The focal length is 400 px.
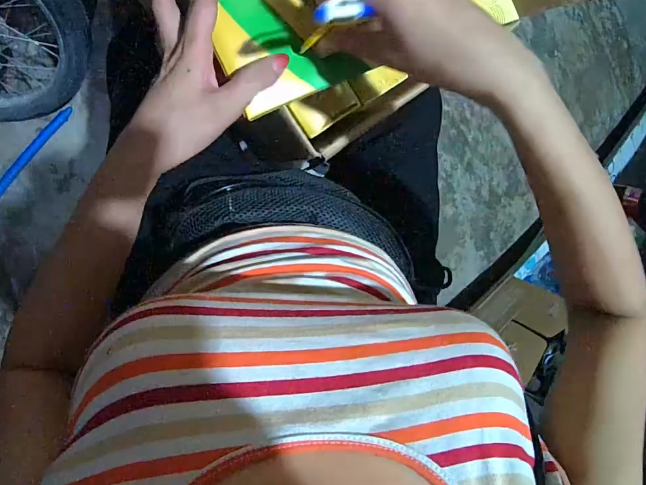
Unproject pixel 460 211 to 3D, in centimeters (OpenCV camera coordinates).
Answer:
(43.1, -9.4, 120.2)

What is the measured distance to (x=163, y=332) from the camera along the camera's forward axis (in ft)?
0.56

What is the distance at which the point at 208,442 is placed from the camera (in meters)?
0.15

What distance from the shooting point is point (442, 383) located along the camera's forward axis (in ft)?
0.59

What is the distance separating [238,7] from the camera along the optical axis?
0.25m

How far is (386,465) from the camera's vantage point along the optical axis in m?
0.15

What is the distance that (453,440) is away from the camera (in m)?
0.16

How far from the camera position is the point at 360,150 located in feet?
1.67

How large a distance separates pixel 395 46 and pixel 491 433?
0.21 m

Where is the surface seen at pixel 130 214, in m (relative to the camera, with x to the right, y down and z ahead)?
(-0.132, -0.019, 0.255)

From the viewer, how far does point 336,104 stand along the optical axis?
357mm

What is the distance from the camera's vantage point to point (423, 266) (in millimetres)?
526

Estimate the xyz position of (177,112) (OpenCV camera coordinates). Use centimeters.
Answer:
(-8.8, -8.1, 22.8)
